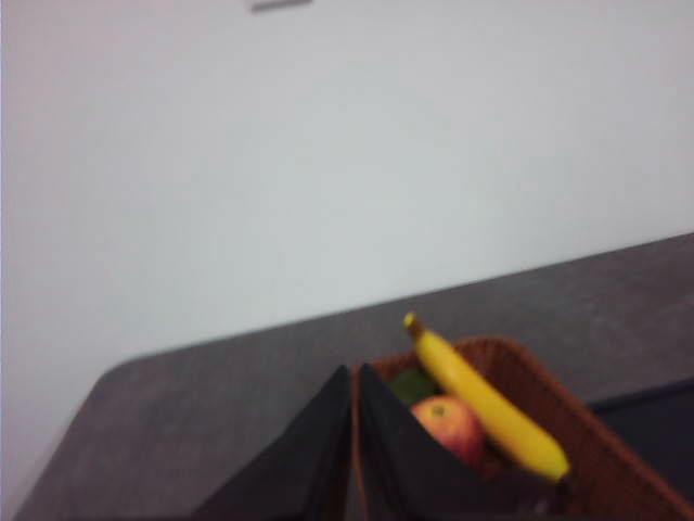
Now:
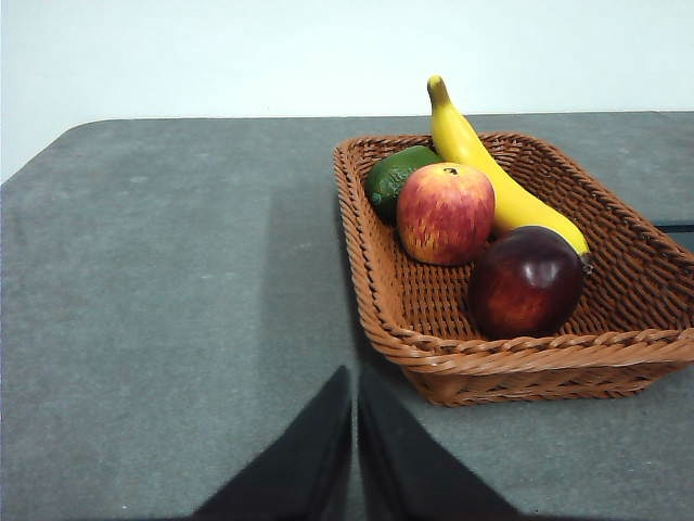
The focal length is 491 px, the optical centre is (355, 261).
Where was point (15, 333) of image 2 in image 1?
out of view
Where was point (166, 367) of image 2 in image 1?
out of view
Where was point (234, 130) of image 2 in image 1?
[246, 349]
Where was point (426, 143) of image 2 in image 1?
[415, 365]
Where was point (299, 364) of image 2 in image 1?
out of view
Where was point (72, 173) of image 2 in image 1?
[110, 432]
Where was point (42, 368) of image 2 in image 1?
out of view
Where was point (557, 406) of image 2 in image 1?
out of view
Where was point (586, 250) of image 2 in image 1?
[567, 469]
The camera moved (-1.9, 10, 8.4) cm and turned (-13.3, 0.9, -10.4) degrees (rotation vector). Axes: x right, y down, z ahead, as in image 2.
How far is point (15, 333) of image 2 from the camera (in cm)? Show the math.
Same point in image 1: out of view, so can't triangulate
Depth ~ 31.0 cm
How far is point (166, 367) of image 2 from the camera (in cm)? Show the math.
Same point in image 1: out of view, so can't triangulate
Depth ~ 28.9 cm
